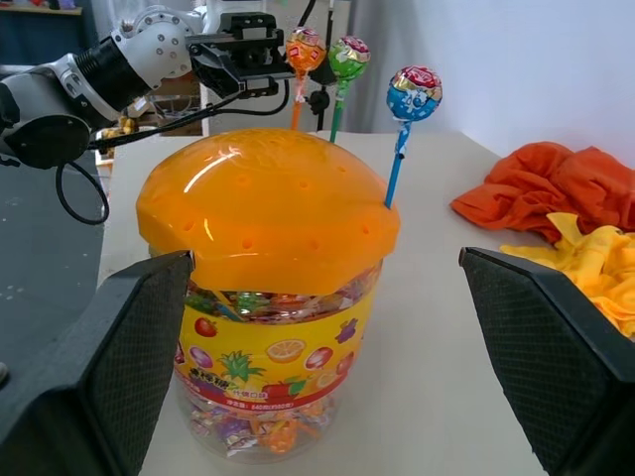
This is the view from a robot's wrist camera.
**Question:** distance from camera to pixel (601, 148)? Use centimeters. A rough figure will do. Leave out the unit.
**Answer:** 65

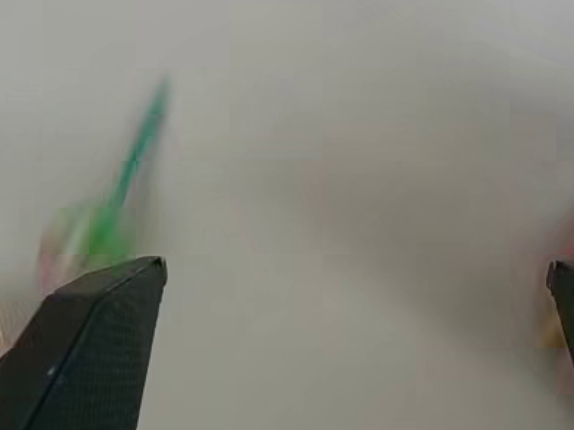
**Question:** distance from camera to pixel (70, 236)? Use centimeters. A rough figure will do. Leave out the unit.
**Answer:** 19

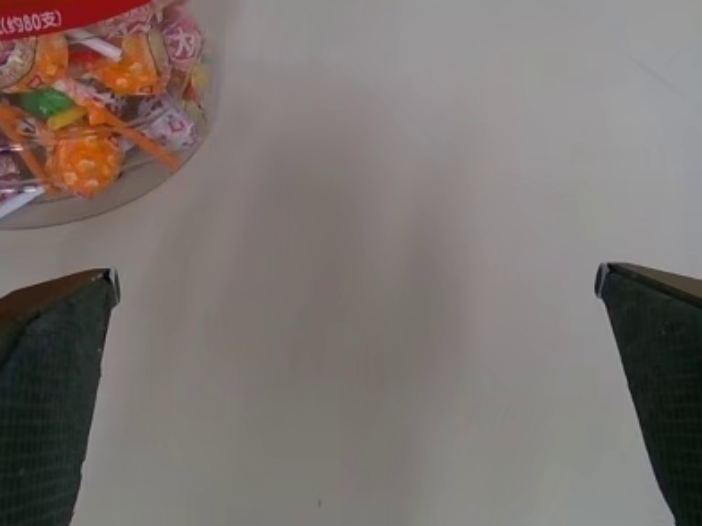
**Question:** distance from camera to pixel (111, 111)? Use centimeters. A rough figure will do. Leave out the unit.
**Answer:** 22

